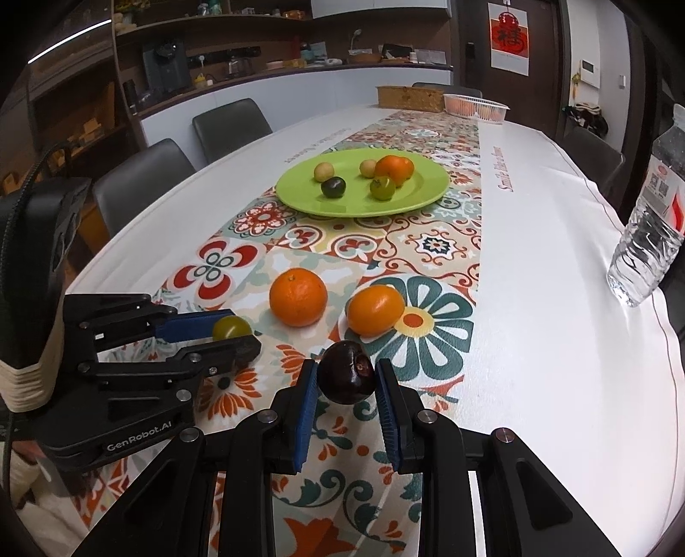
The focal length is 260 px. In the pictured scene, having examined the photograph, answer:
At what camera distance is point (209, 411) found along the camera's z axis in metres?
0.140

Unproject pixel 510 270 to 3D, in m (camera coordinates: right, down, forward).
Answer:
(0.143, -0.022, 0.200)

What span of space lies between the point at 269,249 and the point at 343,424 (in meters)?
0.178

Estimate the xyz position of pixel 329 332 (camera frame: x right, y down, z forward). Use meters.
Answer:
(-0.011, 0.025, 0.176)

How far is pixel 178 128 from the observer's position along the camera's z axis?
0.744 m

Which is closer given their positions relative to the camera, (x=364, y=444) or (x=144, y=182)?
(x=364, y=444)

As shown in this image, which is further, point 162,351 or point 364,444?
point 162,351

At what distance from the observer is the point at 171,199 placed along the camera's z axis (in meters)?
0.412

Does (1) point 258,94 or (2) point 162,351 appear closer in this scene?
(2) point 162,351

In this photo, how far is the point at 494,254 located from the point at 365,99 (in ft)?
6.499

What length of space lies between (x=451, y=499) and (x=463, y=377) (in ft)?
0.366

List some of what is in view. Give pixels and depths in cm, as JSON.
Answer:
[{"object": "dark purple plum", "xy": [348, 372], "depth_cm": 10.5}, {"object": "green tomato", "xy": [231, 328], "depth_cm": 15.2}]

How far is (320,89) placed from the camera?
4.660 ft

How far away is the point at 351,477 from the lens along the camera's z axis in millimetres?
112

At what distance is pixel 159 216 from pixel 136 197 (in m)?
0.473

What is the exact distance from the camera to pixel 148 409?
82 mm

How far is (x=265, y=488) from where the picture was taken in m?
0.050

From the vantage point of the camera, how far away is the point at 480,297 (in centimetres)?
18.3
